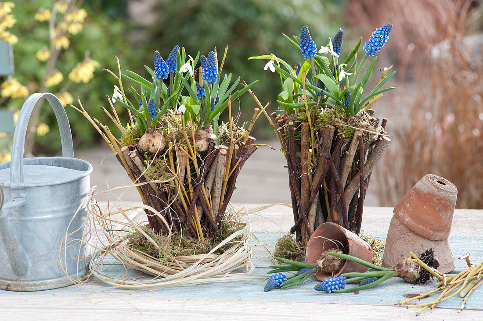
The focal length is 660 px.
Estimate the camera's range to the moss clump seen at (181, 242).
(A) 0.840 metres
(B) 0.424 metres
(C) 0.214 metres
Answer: (A) 0.840 metres
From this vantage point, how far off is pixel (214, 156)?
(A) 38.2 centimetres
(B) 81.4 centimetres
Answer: (B) 81.4 centimetres
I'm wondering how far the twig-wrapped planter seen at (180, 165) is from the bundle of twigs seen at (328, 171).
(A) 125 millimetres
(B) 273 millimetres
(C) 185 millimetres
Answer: (C) 185 millimetres
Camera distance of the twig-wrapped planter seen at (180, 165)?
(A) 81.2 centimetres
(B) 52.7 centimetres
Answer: (A) 81.2 centimetres
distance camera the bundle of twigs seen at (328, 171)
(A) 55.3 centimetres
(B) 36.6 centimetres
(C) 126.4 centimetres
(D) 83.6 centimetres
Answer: (D) 83.6 centimetres
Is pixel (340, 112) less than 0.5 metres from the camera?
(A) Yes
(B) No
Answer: (B) No
